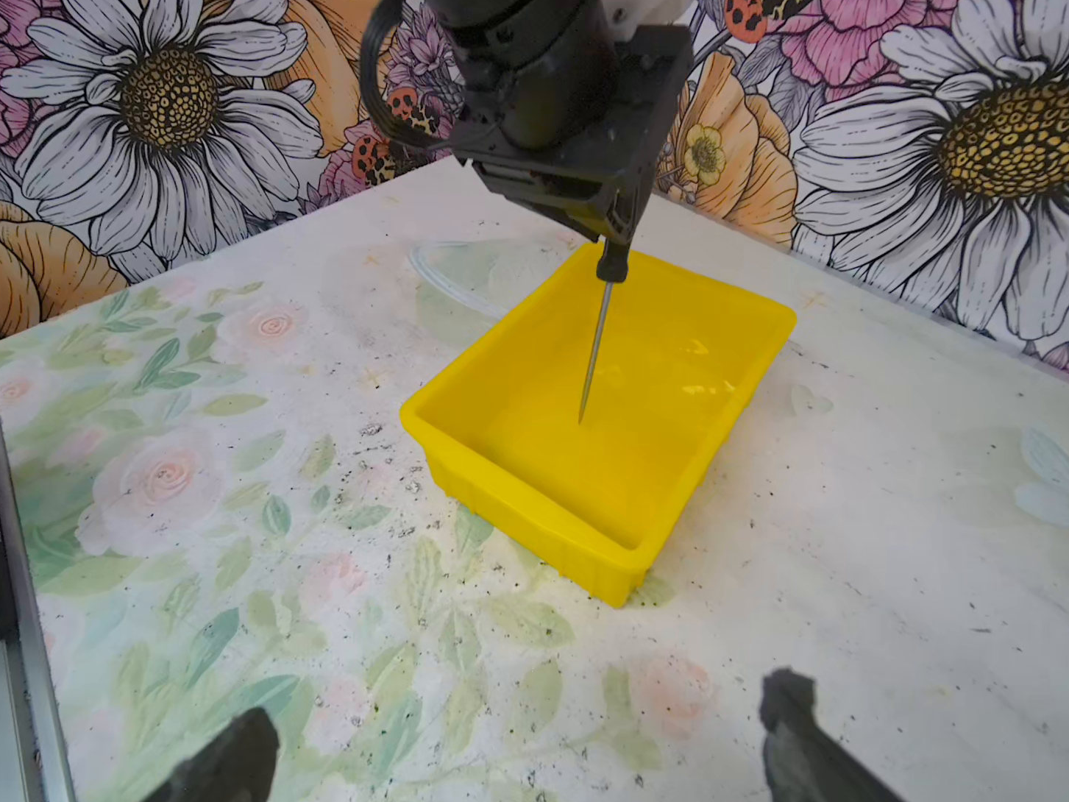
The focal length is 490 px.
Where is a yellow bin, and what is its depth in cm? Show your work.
Position in the image: (588, 488)
Endpoints: (489, 331), (709, 463)
Apparent size = √((709 − 489)² + (463 − 331)²) = 257 px
True size ≈ 17.4 cm
Distance from the camera = focal length × true size / apparent size = 490 × 17.4 / 257 = 33.2 cm
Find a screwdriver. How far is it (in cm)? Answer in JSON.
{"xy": [613, 268], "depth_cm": 27.5}
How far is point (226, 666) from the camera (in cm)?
30.0
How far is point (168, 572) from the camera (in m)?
0.340
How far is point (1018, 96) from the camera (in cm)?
37.7
